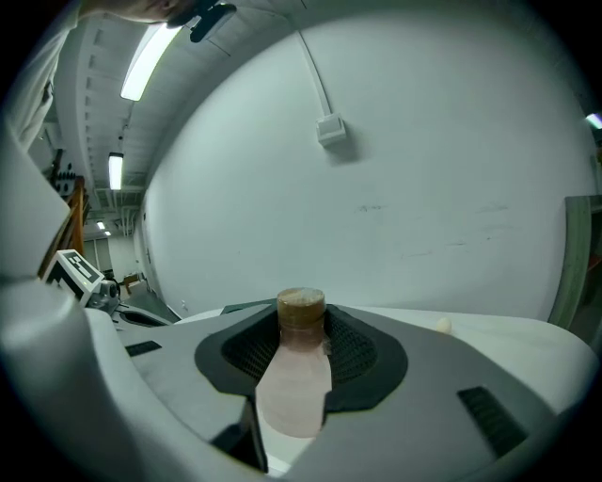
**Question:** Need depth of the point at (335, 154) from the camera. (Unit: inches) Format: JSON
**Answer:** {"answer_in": 16.1}

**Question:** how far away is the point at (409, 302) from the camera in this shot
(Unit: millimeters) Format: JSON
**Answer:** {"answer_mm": 359}

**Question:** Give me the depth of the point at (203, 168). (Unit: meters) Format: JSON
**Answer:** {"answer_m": 0.748}

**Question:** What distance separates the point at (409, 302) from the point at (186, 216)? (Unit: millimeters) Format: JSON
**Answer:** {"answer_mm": 1387}

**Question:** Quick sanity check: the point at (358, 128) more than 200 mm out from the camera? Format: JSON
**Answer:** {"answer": true}

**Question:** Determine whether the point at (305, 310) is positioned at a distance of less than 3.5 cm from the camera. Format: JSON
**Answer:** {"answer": false}

